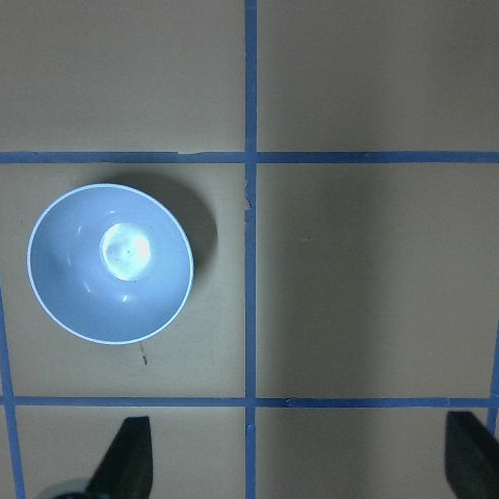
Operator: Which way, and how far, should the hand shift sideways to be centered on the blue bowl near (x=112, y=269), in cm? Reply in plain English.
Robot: The horizontal offset in the image from the tool tip to the blue bowl near (x=112, y=269) is 14.9 cm left.
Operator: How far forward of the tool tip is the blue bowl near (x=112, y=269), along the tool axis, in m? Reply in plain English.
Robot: The approach depth from the fingertips to the blue bowl near (x=112, y=269) is about 0.290 m.
